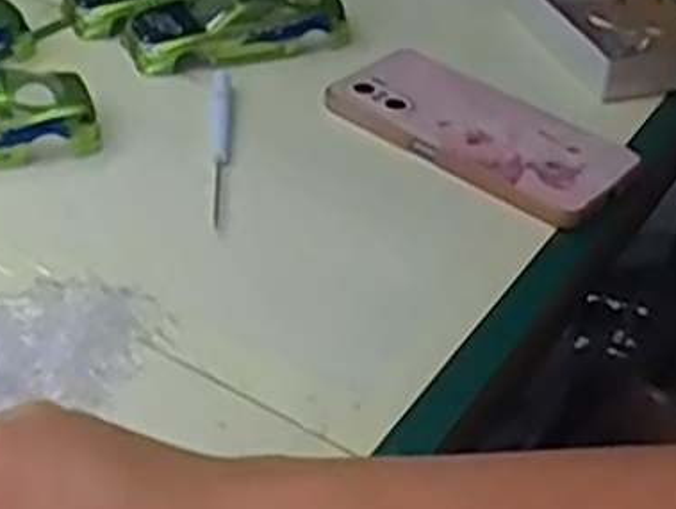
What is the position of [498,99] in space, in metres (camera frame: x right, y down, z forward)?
(0.086, -0.083, 0.612)

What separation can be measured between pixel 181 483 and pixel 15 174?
0.261 metres

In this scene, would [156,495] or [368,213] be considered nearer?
[156,495]

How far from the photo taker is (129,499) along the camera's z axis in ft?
1.099

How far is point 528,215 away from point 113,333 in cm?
20.9

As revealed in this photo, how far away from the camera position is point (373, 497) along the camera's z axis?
34.1 centimetres

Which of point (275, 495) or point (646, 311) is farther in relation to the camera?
point (646, 311)

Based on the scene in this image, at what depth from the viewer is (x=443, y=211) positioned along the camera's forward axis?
56.2 cm

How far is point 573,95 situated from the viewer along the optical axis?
0.645m

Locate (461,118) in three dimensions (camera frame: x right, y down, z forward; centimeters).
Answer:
(6.4, -7.0, 59.4)

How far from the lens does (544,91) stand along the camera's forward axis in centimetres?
65.5

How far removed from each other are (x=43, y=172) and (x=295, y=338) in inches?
6.42

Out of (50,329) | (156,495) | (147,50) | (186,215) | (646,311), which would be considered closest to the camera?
(156,495)

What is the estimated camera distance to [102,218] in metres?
0.534

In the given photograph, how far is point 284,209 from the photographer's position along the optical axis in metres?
0.549

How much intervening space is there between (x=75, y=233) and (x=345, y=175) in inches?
5.38

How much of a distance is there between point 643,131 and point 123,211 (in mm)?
273

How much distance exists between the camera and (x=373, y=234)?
1.787 ft

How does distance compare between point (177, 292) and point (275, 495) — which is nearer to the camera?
point (275, 495)

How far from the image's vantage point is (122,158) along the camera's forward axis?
0.570 metres

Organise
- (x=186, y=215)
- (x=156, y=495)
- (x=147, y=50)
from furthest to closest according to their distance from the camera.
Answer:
1. (x=147, y=50)
2. (x=186, y=215)
3. (x=156, y=495)

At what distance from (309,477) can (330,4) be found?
0.378 metres

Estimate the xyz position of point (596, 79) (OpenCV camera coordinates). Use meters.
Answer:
(0.145, -0.098, 0.644)
